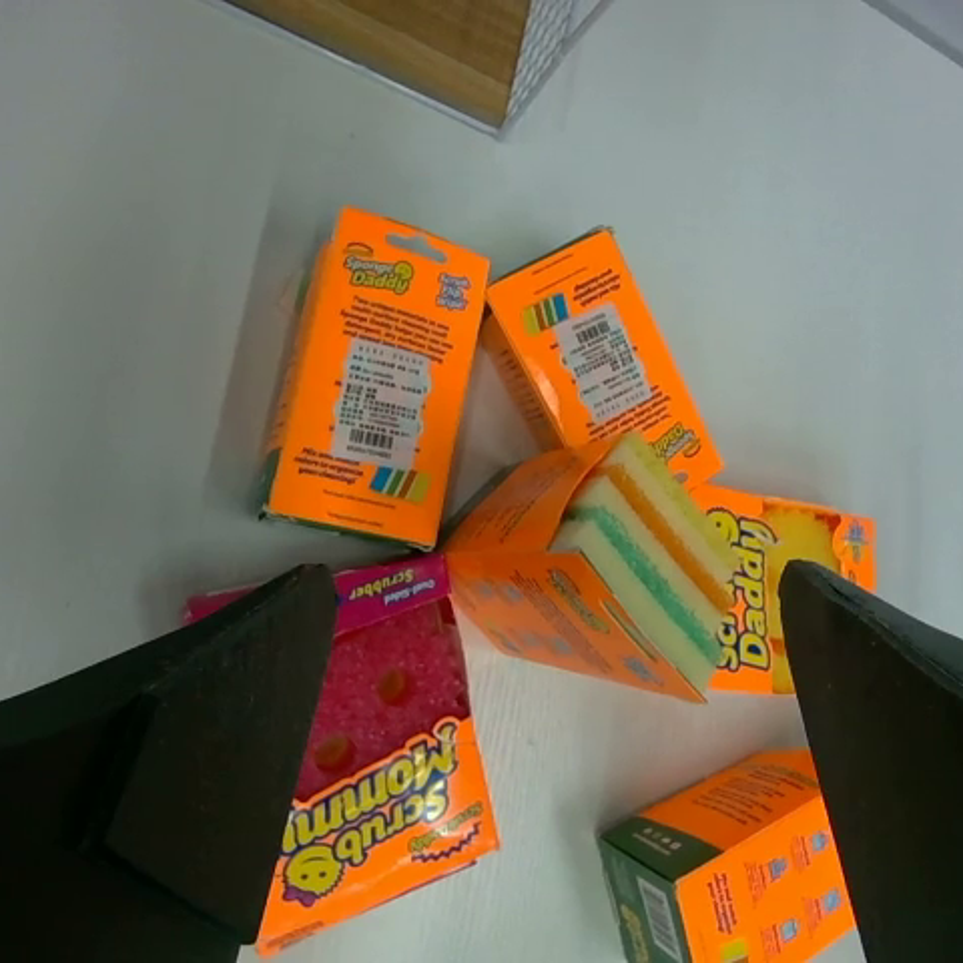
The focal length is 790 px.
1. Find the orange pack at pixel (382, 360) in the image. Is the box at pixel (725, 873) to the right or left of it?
Right.
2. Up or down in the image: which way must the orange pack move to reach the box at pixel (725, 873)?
Down.
